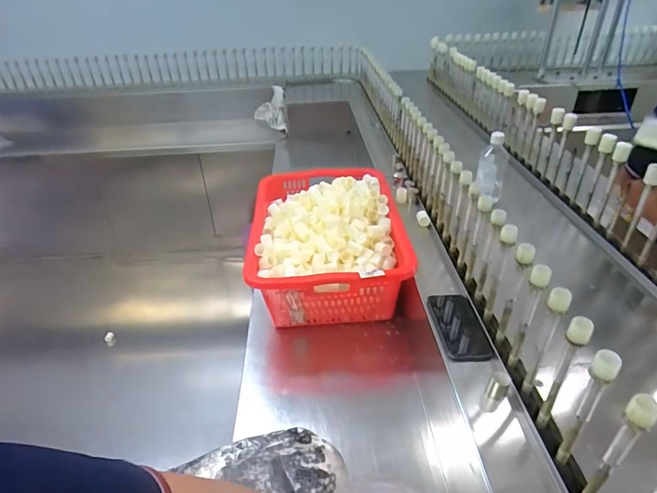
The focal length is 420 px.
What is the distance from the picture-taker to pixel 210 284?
204.4 centimetres

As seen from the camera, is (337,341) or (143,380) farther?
(143,380)

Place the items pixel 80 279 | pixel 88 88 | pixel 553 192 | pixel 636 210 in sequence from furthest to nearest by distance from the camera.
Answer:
pixel 80 279 → pixel 88 88 → pixel 553 192 → pixel 636 210

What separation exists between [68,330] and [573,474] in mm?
2456

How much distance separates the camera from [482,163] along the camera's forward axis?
1028mm

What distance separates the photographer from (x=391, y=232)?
38.37 inches

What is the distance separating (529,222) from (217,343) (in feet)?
5.671

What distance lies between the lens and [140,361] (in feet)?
7.779

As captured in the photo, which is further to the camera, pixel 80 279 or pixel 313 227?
pixel 80 279

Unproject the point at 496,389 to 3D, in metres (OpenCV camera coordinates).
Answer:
(0.244, 0.207, 0.608)

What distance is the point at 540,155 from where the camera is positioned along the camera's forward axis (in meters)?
1.157

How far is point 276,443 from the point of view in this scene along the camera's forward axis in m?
0.604

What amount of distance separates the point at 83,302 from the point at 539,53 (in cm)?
263.9

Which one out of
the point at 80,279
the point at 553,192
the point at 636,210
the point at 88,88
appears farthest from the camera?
the point at 80,279

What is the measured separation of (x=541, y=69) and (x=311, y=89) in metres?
1.126

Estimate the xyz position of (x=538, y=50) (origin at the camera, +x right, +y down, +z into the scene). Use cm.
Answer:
(101.3, -94.5, 202.1)

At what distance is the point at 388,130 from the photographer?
1462 mm

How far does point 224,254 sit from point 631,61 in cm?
229.0

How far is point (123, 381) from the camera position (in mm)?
2333

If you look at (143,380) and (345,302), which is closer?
(345,302)

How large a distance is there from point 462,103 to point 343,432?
56.20 inches

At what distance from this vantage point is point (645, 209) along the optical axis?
2.673 ft

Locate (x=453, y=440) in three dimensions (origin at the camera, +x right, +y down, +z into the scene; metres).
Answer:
(0.226, 0.352, 0.761)
